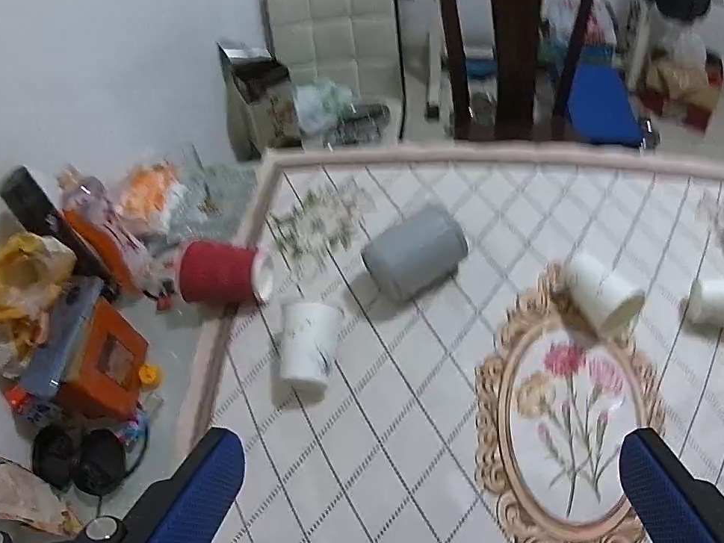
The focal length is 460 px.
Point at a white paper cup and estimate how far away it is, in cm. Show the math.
Position in the image: (605, 297)
Endpoints: (584, 316), (613, 271)
Apparent size = √((613 − 584)² + (316 − 271)²) = 54 px
Physical size ≈ 6.0 cm
Distance from the camera = focal length × physical size / apparent size = 460 × 6.0 / 54 = 51.1 cm
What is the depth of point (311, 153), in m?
0.727
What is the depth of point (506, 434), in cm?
46.0
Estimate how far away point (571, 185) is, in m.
0.661
